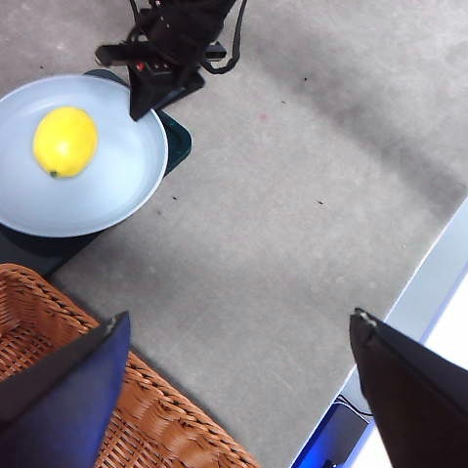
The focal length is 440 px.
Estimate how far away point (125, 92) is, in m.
0.514
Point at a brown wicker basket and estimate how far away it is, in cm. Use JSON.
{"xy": [5, 318], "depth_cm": 39.4}
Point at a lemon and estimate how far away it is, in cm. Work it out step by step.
Position in the image: (65, 134)
Opposite edges: (64, 106), (64, 176)
Span in pixels = 176 - 106 = 70 px
Physical span ≈ 7.0 cm
Depth = focal length × physical span / span in pixels = 440 × 7.0 / 70 = 44.0 cm
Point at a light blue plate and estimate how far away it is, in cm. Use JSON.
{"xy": [31, 202], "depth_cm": 45.9}
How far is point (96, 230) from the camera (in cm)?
43.9
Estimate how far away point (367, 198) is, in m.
0.520
